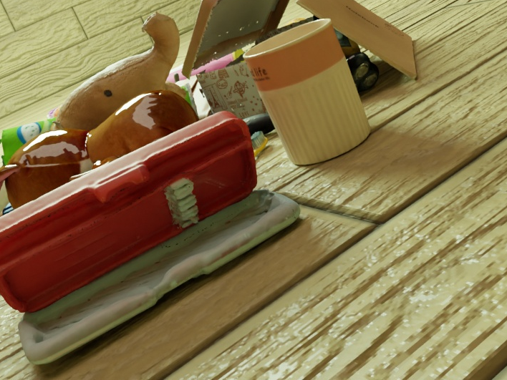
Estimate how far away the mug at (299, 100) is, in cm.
59.1
